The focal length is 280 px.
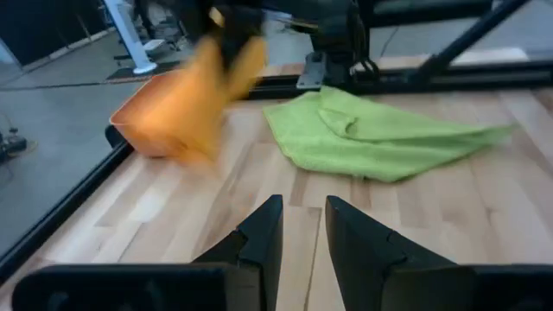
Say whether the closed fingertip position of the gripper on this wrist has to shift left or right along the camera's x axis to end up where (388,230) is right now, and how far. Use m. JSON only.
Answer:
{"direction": "right", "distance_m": 0.019}

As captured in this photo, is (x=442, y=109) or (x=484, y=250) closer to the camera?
(x=484, y=250)

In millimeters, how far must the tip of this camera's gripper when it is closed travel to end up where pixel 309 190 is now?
260

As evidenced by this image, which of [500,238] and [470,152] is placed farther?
[470,152]

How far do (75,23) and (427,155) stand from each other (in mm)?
6013

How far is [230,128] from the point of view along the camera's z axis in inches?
20.56

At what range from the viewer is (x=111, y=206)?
0.409 metres

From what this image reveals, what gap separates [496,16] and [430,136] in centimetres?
21.5

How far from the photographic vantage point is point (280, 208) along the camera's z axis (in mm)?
92

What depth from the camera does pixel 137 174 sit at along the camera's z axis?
0.462 metres

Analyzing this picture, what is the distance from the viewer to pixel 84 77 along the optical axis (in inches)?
149.28

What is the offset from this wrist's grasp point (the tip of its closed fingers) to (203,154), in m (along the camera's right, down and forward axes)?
(-0.073, -0.022, 0.125)

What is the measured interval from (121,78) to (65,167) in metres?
1.758

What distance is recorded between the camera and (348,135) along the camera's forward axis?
16.91 inches

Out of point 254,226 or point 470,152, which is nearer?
point 254,226

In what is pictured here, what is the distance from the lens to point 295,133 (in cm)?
46.7

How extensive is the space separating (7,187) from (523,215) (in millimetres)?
2926

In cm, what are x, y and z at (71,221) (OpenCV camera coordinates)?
(-29.9, 9.1, 39.8)

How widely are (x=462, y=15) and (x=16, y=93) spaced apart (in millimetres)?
5028

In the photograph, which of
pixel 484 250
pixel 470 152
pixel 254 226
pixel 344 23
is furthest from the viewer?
pixel 344 23

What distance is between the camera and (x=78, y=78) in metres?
3.809

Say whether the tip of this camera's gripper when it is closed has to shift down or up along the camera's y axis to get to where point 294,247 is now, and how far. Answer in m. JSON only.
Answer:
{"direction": "down", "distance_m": 0.078}

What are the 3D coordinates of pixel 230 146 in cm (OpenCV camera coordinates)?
(-8.3, -2.0, 47.6)

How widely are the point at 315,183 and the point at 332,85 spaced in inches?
9.68

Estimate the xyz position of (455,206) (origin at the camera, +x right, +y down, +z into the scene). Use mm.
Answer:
(197, 54, 310)

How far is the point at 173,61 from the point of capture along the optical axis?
11.700ft

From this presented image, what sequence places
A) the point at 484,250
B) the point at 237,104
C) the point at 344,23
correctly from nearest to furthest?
the point at 484,250 < the point at 344,23 < the point at 237,104
